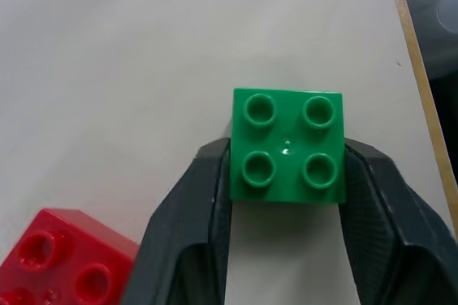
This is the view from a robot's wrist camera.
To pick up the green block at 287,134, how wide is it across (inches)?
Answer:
1.2 inches
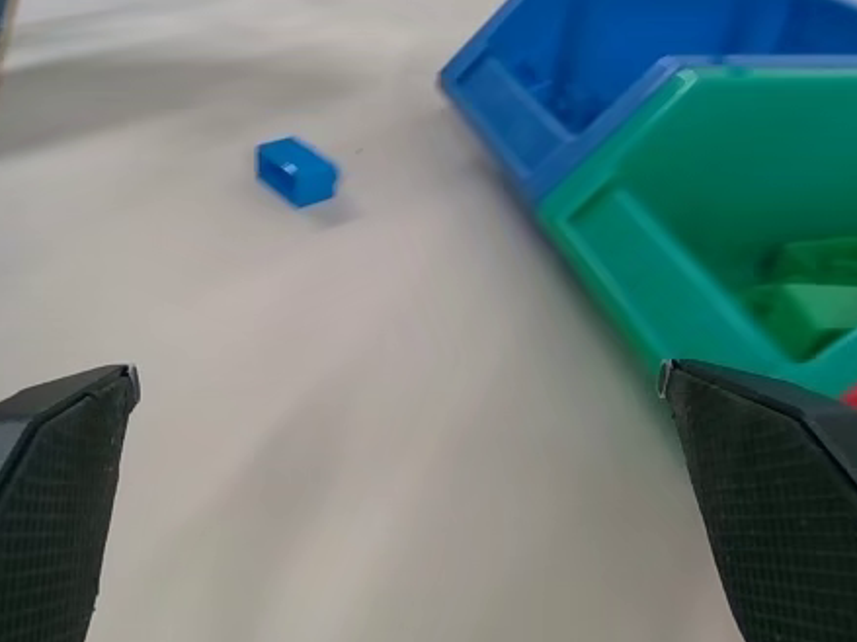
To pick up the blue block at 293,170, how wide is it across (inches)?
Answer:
0.9 inches
